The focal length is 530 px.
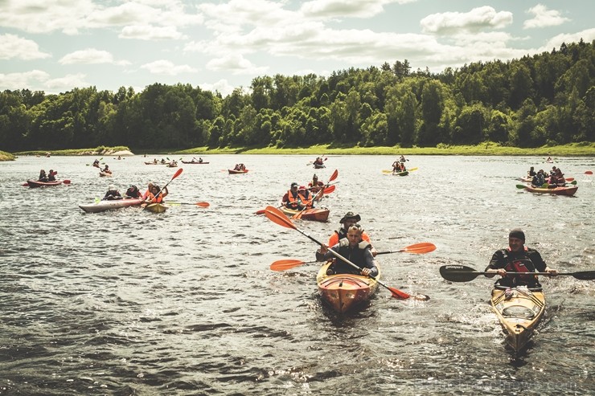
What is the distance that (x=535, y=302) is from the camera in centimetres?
980

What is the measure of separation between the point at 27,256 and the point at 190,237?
18.6ft

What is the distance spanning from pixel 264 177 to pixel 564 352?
4251cm

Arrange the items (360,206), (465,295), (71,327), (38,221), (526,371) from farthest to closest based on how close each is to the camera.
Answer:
(360,206) > (38,221) > (465,295) > (71,327) > (526,371)

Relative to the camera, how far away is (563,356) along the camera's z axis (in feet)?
28.9

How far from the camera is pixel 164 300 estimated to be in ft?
39.4

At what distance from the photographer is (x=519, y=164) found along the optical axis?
63344mm

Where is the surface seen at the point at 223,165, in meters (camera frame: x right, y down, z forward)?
(-11.08, -4.91, 78.38)

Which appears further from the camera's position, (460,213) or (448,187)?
(448,187)

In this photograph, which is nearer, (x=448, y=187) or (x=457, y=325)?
(x=457, y=325)

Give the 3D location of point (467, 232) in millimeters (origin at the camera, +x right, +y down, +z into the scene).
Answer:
(6621, 1346, 20484)

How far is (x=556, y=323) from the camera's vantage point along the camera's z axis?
1041 cm

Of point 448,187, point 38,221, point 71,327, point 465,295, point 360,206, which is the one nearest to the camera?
point 71,327

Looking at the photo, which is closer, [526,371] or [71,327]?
[526,371]

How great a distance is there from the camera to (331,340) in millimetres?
9539

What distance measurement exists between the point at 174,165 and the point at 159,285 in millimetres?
58957

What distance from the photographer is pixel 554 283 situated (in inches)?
527

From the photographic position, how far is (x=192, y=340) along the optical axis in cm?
963

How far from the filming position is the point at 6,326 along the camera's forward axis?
10.3 metres

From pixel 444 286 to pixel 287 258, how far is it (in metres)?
5.11

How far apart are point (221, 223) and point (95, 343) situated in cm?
1393

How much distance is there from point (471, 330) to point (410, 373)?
234 cm

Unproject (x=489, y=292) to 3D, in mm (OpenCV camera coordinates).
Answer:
(4542, 2247, 12461)
